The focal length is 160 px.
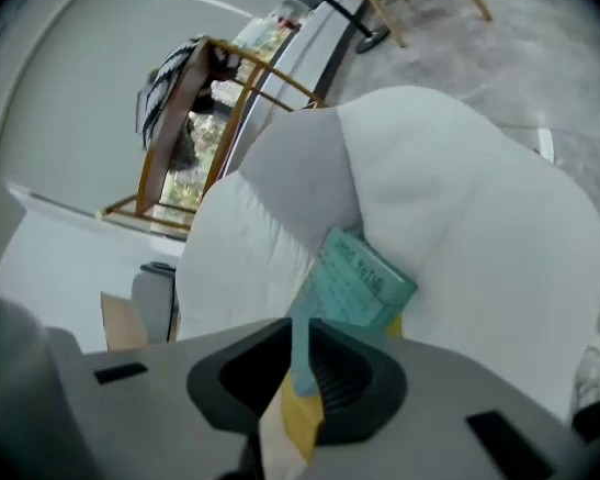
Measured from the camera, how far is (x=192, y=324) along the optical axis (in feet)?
1.40

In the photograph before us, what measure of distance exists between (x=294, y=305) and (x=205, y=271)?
0.29 metres

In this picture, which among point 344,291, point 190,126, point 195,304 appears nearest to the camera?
point 344,291

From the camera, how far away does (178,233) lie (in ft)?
3.24

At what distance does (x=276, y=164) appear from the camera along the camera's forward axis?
0.32 meters

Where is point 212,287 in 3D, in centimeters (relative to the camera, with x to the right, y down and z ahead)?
(-25.3, 13.7, 43.4)

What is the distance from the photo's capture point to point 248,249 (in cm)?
40.6

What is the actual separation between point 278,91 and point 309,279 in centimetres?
108.3

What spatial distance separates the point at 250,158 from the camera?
1.164 ft

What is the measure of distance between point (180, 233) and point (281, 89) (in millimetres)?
1144

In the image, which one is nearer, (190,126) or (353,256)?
(353,256)

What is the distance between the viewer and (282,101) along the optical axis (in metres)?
0.82

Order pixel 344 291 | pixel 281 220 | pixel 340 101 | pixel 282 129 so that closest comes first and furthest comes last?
pixel 344 291, pixel 282 129, pixel 281 220, pixel 340 101

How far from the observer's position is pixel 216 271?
0.43 meters

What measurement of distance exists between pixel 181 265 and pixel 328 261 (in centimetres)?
46.9

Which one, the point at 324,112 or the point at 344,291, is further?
the point at 324,112

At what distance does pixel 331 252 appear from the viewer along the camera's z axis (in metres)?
0.28

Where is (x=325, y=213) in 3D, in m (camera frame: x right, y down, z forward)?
(0.047, -0.049, 0.302)

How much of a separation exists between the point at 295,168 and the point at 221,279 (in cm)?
35.3

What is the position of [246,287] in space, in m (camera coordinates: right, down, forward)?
(-0.146, 0.129, 0.428)

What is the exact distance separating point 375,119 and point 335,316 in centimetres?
29.2

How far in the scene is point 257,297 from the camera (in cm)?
42.9

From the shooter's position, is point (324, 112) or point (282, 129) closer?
point (324, 112)
